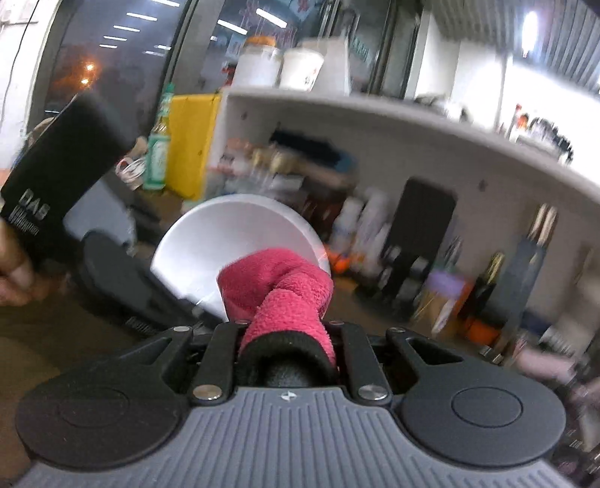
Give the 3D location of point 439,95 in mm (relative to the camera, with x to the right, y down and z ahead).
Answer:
(1407, -1431, 2113)

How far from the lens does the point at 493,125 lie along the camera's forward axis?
2062mm

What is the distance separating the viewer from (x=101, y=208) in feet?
0.450

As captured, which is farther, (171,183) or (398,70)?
(398,70)

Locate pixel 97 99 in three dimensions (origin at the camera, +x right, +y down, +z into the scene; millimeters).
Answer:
(-71, -53, 73)

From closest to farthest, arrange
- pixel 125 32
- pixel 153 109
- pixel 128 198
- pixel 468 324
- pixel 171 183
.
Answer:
1. pixel 128 198
2. pixel 468 324
3. pixel 171 183
4. pixel 125 32
5. pixel 153 109

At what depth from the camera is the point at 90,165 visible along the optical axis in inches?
3.28

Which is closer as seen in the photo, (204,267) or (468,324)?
(204,267)

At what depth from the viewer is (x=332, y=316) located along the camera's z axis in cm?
30.0

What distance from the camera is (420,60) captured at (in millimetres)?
2061

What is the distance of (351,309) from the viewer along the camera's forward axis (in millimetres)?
324

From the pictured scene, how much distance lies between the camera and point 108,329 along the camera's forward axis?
180mm

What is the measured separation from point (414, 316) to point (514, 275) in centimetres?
17.4

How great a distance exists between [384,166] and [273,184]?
0.654 ft

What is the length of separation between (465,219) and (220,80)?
45.24 inches

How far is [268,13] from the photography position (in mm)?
1026

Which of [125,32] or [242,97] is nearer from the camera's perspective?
[242,97]

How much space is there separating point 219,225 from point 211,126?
339 millimetres

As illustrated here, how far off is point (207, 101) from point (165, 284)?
0.438 metres

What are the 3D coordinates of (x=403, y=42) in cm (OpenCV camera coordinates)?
(101.9, -184.5, 189.7)

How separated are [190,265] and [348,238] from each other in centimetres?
29.0

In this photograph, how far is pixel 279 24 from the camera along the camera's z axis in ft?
3.625

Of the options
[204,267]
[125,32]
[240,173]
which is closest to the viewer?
[204,267]
